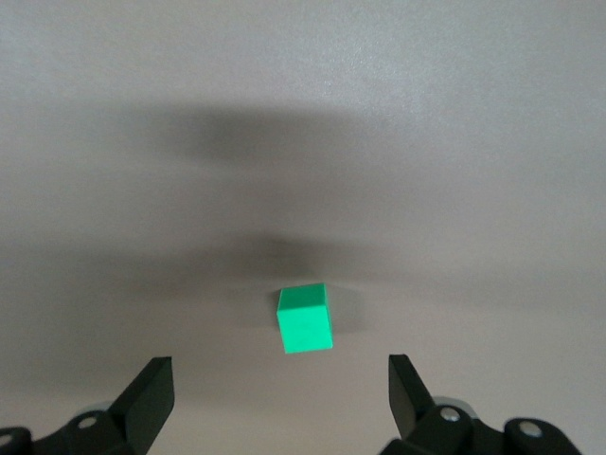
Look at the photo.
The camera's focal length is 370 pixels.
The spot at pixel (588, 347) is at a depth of 30 centimetres.
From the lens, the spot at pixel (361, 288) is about 29 centimetres away.
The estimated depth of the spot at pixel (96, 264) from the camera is 29 centimetres.
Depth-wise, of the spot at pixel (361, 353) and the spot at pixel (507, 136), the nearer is the spot at pixel (507, 136).
